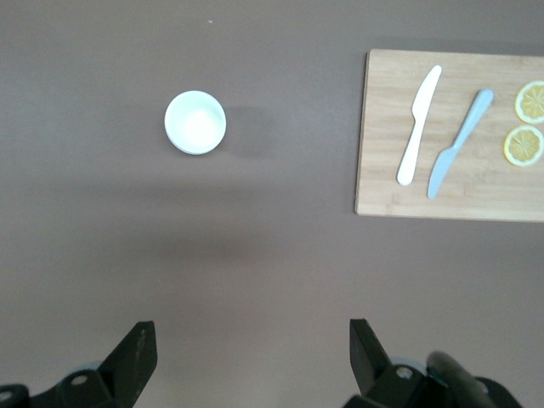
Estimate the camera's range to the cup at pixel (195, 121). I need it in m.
0.436 metres
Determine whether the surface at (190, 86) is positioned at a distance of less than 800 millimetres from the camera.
yep
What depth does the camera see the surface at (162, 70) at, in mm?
475 millimetres
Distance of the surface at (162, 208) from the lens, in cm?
50.8 centimetres
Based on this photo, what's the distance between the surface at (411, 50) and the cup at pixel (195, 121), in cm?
32.5 centimetres
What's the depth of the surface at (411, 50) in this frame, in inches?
18.6 inches
